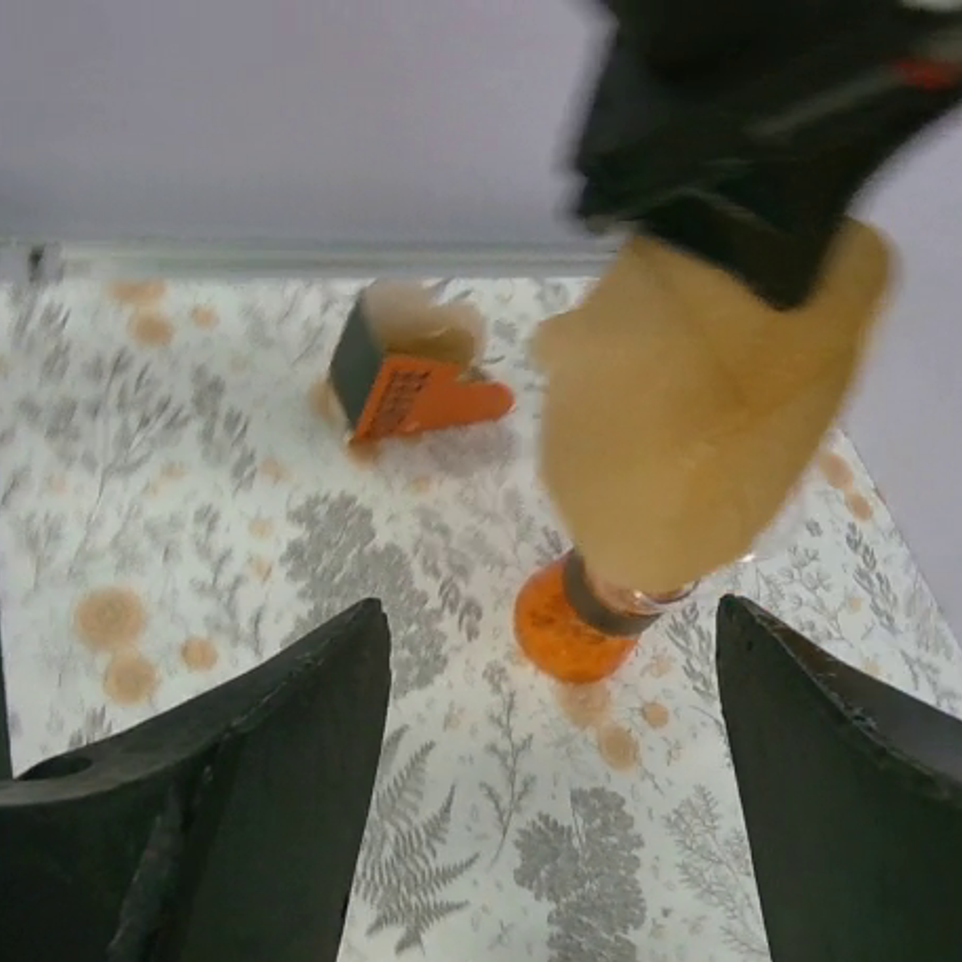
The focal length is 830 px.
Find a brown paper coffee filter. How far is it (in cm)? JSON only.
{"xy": [691, 394], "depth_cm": 25.4}
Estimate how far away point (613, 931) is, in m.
0.51
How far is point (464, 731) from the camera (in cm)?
53.2
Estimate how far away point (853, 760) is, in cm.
8.1
